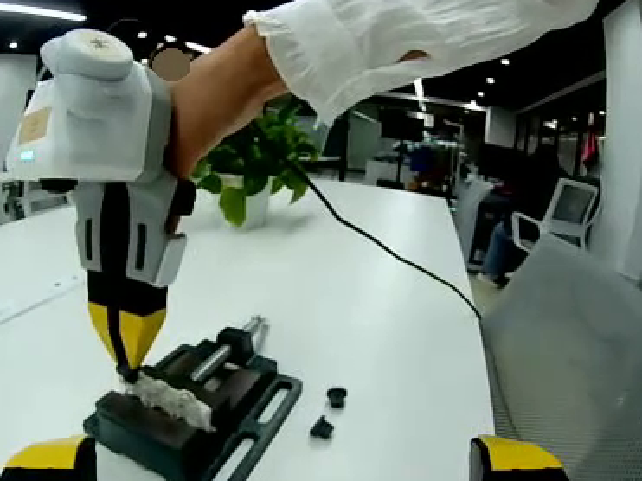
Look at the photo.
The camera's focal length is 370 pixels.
The spot at pixel (321, 64) from the vise at (211, 423), distance?
(1) 23.6 centimetres
(2) 14.5 centimetres
1
Need depth of the vise at (211, 423) from the camera.
(1) 10.0 centimetres
(2) 21.9 centimetres
2
the spot at pixel (301, 227) vs the spot at pixel (321, 64), which is further away
(1) the spot at pixel (321, 64)
(2) the spot at pixel (301, 227)
2
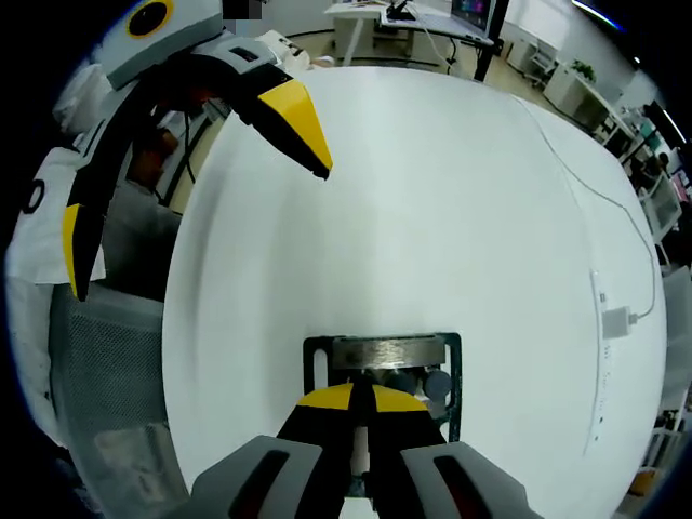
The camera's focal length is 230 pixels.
The vise at (382, 350) from the spot at pixel (186, 313), distance?
(1) 20.7 centimetres
(2) 11.8 centimetres
1
Need depth of the spot at pixel (186, 313) from the camera.
(1) 19.5 centimetres
(2) 38.1 centimetres
(3) 10.0 centimetres
1
the vise at (382, 350) vs the grey stopper at (435, 382), which is further away
(1) the vise
(2) the grey stopper
1
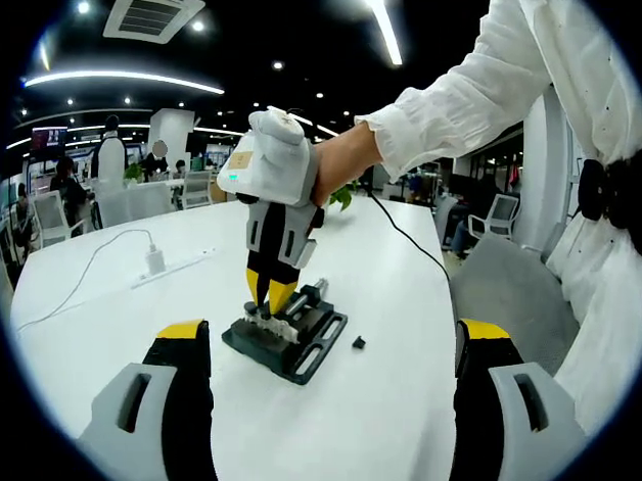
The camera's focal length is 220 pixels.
The loose stopper at (359, 342) from the vise at (301, 356), distance?
(1) 5.4 centimetres
(2) 8.4 centimetres
2
Need depth of the vise at (301, 356) from the camera.
(1) 24.7 centimetres
(2) 47.6 centimetres
1
the loose stopper at (359, 342) vs the spot at pixel (403, 263), which is further away
(1) the loose stopper at (359, 342)
(2) the spot at pixel (403, 263)
2
